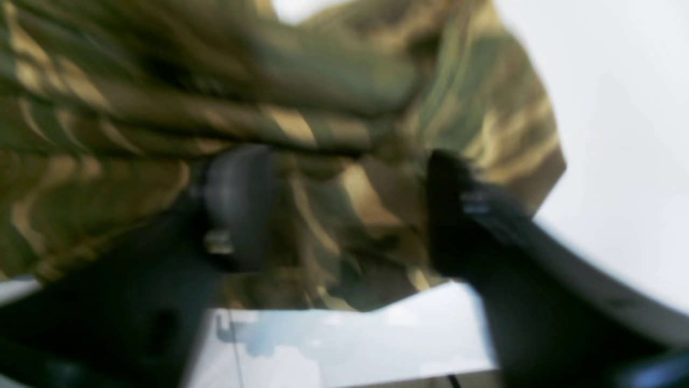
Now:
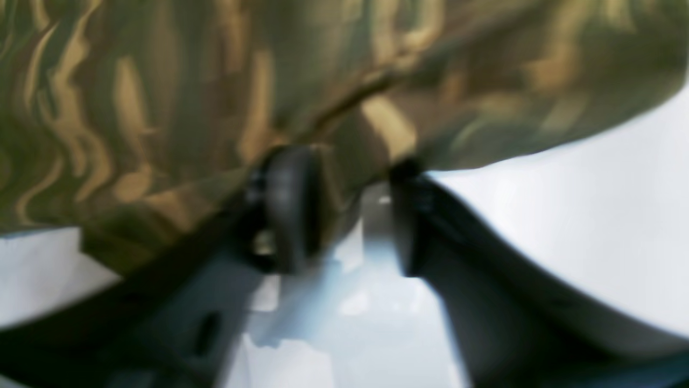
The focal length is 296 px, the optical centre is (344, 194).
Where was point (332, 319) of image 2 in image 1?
[320, 322]
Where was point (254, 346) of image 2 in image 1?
[252, 354]
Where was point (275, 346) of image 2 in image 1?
[271, 352]
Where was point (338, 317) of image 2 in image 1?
[325, 319]
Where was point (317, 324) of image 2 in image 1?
[307, 327]
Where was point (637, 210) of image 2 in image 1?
[546, 216]
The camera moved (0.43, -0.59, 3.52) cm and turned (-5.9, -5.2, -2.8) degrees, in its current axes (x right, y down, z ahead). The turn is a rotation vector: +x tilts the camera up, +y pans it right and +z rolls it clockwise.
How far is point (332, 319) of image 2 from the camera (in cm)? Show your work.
Match in image 1: (320, 322)
Lens distortion: small
Corrected for the turn = (320, 322) rotated by (5.9, 5.2, 2.8) degrees = (342, 286)
Shift in y = 286 - 319 = -33 px
Pixels from centre = 286 - 194 = 92 px
Depth = (focal length * move down - pixels from centre * move ahead) / shift = (296 * (-0.59) - 92 * 3.52) / (-33) = (-174.64 - 323.84) / (-33) = -498.48 / (-33) = 15.1 cm
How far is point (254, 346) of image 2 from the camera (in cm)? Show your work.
Match in image 1: (252, 354)
Lens distortion: small
Corrected for the turn = (252, 354) rotated by (5.9, 5.2, 2.8) degrees = (278, 310)
Shift in y = 310 - 346 = -36 px
Pixels from centre = 310 - 194 = 116 px
Depth = (focal length * move down - pixels from centre * move ahead) / shift = (296 * (-0.59) - 116 * 3.52) / (-36) = (-174.64 - 408.32) / (-36) = -582.96 / (-36) = 16.2 cm
